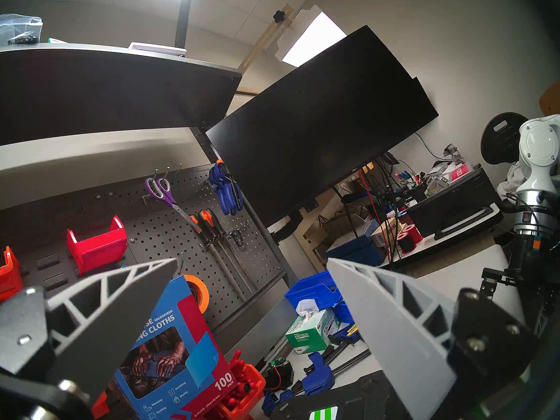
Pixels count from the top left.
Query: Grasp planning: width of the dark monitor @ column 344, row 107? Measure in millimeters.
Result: Maybe 344 millimeters.
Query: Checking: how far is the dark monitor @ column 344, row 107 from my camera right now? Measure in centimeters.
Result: Its depth is about 65.0 centimeters.
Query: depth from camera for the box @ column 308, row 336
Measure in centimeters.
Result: Estimated at 64.2 centimeters.
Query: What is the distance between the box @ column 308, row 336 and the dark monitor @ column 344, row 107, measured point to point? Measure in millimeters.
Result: Close to 667 millimeters.
